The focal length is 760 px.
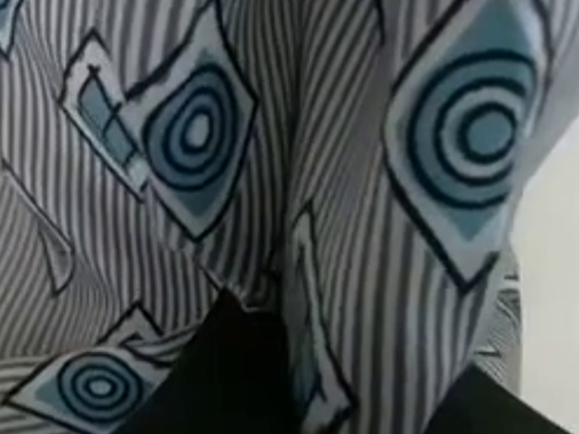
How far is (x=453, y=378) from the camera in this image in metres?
0.075

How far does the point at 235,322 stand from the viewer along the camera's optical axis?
0.087 m

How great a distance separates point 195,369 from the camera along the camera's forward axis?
74mm

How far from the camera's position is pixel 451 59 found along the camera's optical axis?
67 mm

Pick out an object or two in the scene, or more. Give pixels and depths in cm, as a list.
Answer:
- cloth (357, 378): 7.4 cm

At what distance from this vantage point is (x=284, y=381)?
7.5 centimetres

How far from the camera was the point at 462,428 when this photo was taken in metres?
0.066

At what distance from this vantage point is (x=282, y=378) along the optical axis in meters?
0.075

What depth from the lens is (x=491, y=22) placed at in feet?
0.215

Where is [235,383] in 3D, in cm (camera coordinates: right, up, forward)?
(-0.5, -1.5, 7.2)
